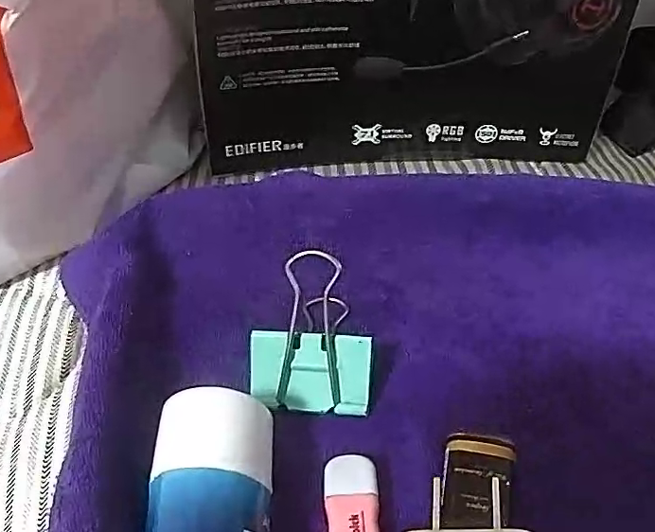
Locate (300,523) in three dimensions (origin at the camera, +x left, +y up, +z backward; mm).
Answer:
(10, -77, -164)

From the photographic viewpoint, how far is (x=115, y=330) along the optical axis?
189mm

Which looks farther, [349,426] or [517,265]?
[517,265]

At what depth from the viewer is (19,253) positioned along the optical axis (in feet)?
0.799

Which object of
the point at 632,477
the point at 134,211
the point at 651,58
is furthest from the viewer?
the point at 651,58

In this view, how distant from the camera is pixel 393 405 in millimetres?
193

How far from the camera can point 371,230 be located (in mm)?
234

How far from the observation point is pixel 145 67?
0.244 m

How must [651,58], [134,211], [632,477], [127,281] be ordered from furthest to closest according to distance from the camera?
1. [651,58]
2. [134,211]
3. [127,281]
4. [632,477]

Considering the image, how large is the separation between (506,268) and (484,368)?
2.07 inches

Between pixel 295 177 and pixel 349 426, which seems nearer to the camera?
pixel 349 426

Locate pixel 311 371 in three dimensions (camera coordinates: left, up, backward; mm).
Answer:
(5, -35, -191)

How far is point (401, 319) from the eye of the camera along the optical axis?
0.221m

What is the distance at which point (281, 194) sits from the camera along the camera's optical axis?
231mm

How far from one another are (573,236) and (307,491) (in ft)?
0.507

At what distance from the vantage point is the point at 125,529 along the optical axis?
0.146 meters

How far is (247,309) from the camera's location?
0.224 meters

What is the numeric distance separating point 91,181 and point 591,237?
0.222 m

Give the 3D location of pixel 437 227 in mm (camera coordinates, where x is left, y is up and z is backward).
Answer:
(-44, 16, -235)

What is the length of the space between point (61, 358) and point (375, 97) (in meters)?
0.184

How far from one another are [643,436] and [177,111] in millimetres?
256

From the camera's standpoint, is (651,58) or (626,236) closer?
(626,236)

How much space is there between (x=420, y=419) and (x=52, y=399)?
0.146 metres
